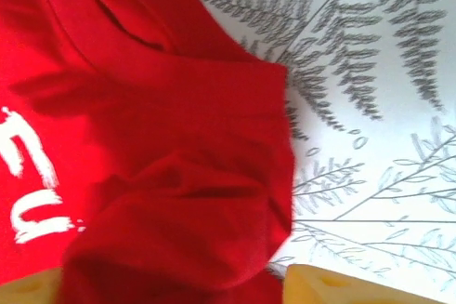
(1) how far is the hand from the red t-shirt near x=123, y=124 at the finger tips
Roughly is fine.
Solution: 8 cm
